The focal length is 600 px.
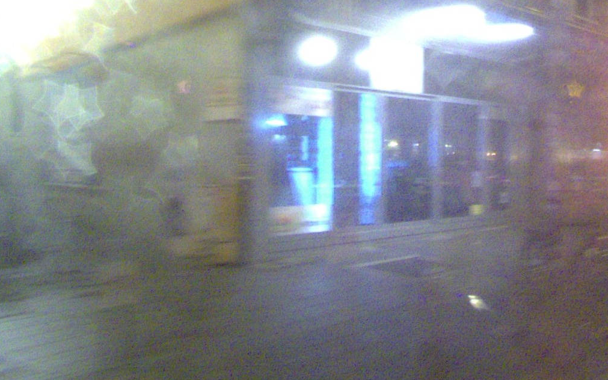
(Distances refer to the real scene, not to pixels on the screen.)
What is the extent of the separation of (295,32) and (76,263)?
4.39 m

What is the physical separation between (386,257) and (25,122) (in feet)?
38.0

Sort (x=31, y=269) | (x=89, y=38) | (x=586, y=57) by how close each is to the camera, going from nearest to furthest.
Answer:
(x=31, y=269) → (x=89, y=38) → (x=586, y=57)

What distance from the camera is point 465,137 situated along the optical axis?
1393cm

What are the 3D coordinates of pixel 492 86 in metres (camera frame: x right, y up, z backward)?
(3.79, 2.00, -12.02)

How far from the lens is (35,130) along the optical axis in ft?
49.8

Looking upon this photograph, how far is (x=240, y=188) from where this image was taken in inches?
330

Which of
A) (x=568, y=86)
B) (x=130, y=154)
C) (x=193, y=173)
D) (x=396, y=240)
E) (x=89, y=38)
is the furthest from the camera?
(x=568, y=86)

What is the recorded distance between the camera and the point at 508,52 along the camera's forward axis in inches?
475

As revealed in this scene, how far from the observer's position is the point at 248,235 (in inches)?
322

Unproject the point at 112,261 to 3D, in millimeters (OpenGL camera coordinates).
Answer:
(-2702, -968, -8382)

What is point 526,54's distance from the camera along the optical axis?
12341 millimetres

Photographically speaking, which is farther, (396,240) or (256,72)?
(396,240)

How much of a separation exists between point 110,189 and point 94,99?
1.87 meters

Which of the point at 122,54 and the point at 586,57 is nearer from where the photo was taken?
the point at 122,54

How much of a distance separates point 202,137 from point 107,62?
3.81 metres

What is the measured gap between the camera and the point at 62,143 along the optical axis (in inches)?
533

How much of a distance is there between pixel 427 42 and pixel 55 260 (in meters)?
7.06

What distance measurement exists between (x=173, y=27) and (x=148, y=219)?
3.25m

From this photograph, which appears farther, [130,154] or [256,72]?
[130,154]

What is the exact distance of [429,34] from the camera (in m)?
10.3

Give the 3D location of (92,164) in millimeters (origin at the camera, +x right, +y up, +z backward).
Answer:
(-4391, 516, -12264)

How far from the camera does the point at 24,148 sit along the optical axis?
52.1 feet
